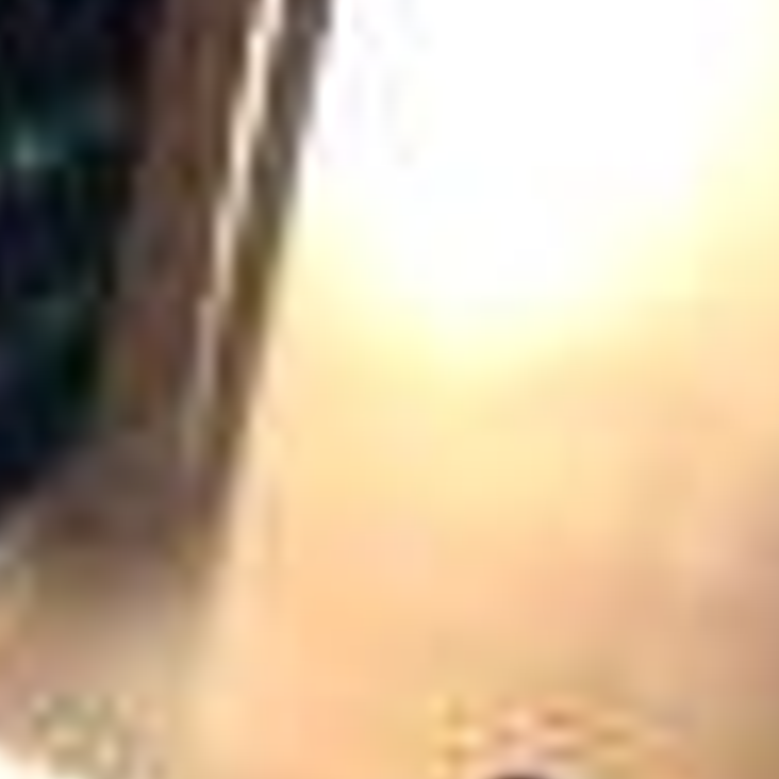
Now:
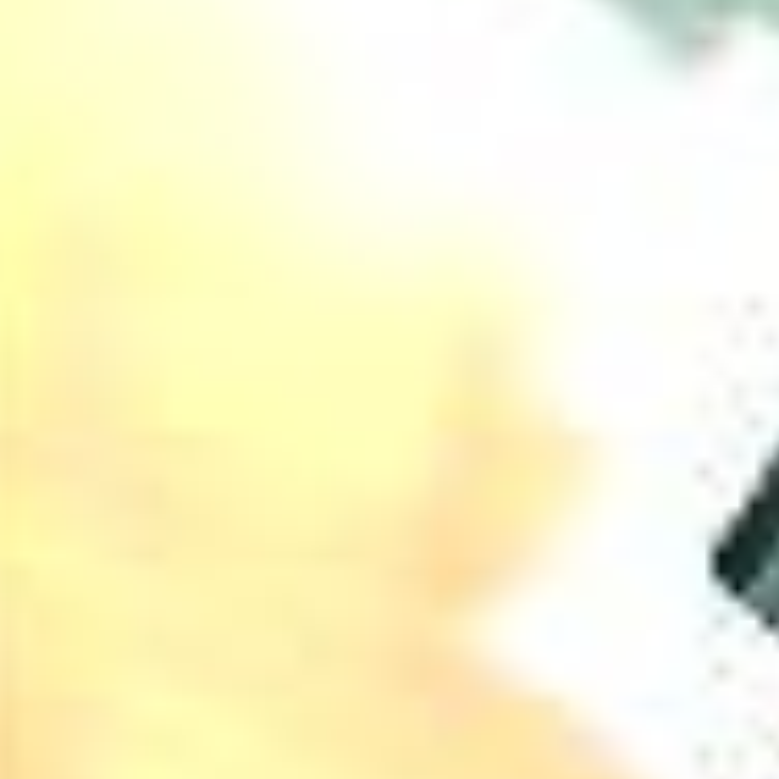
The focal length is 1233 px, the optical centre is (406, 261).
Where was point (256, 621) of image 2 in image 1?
[569, 48]
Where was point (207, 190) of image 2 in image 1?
out of view
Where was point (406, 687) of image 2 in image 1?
[662, 74]
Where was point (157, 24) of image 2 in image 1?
out of view
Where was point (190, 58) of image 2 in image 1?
out of view
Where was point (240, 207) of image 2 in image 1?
out of view
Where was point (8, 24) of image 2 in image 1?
out of view
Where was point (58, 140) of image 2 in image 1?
out of view
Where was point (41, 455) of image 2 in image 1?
out of view
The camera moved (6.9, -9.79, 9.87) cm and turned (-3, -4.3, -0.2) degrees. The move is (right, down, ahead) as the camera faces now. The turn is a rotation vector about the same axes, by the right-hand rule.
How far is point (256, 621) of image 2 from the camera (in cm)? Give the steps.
Same point in image 1: (569, 48)
Lens distortion: too large to triangulate
Estimated depth ≈ 14.2 cm
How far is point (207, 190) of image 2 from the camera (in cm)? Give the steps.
Same point in image 1: out of view, so can't triangulate
Estimated depth ≈ 12.8 cm
